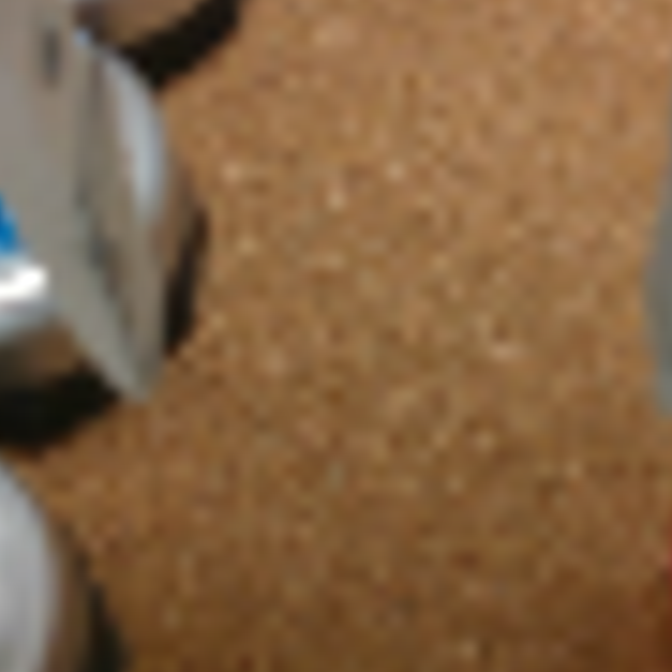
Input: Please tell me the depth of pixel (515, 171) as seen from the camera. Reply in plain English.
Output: From the lens, pixel (515, 171) is about 30.6 cm away.
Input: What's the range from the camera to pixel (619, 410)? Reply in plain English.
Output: Relative to the camera, pixel (619, 410) sits at a depth of 27.9 cm.
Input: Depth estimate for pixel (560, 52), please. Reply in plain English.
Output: The camera sees pixel (560, 52) at a depth of 32.1 cm.
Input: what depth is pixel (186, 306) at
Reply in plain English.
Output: From the viewpoint of this photo, pixel (186, 306) is 28.9 cm away.
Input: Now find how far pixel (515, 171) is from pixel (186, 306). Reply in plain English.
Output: The segment joining pixel (186, 306) and pixel (515, 171) has a length of 7.0 cm.
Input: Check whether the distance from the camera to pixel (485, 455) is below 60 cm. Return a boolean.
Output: true
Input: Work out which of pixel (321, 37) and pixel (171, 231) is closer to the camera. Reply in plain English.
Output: Between pixel (321, 37) and pixel (171, 231), the one that comes first in depth is pixel (171, 231).
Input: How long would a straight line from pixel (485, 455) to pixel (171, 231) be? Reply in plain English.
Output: Straight-line distance, pixel (485, 455) to pixel (171, 231): 6.7 cm.
